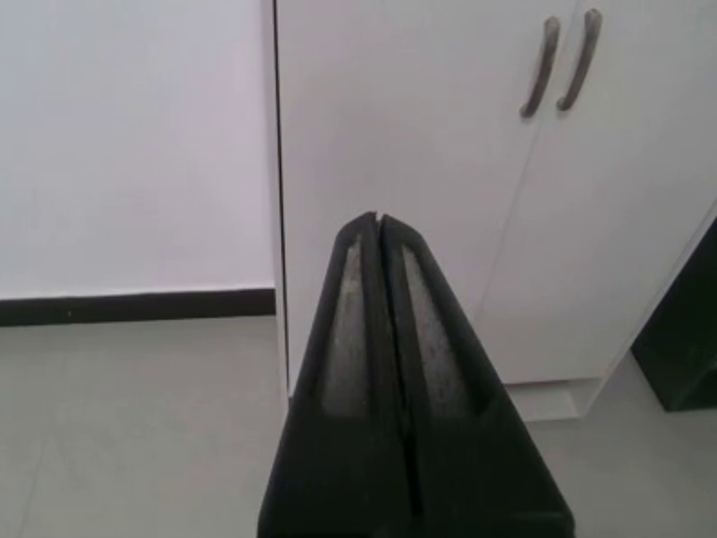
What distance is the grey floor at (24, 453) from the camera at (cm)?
Approximately 105.5 centimetres.

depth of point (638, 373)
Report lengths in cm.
Approximately 127.1 centimetres.

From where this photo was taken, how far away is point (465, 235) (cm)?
Approximately 75.4 centimetres.

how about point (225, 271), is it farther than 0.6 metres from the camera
Yes.

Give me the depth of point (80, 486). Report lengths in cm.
Approximately 102.7 centimetres.

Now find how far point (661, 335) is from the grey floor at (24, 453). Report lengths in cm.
Approximately 123.5 centimetres.

